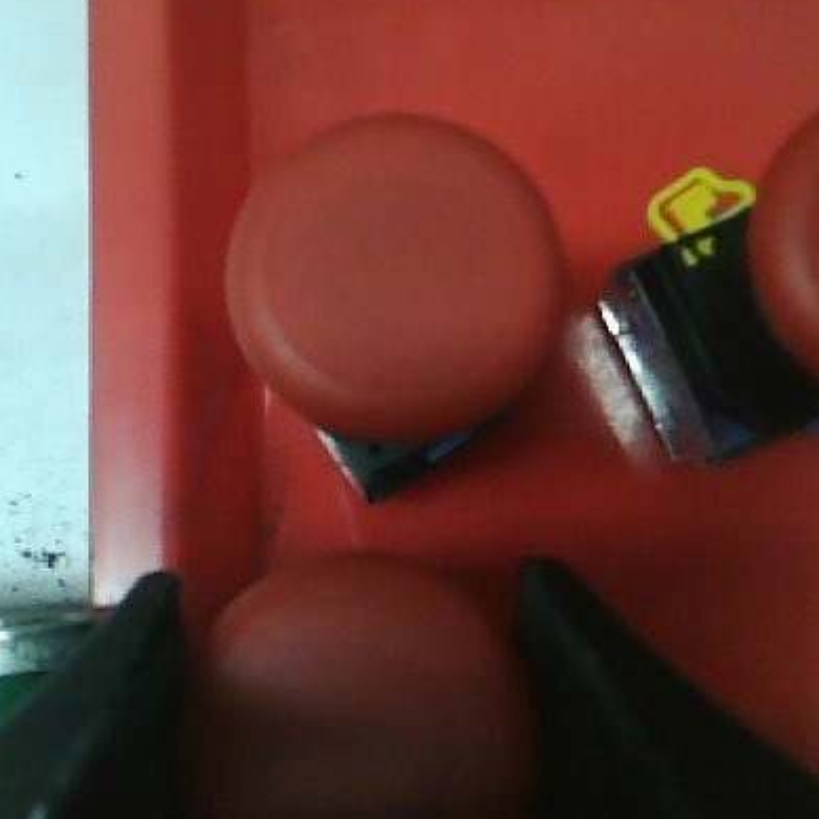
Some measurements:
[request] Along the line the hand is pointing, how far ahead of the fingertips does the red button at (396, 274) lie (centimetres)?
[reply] 1.4 cm along the approach axis.
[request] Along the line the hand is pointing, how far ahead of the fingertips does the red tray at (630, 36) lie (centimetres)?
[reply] 11.4 cm along the approach axis.
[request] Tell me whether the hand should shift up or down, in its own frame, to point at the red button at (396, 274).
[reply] You'd move up.
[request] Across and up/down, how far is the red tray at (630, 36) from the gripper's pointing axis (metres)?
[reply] Go 0.051 m to the right and 0.060 m up.
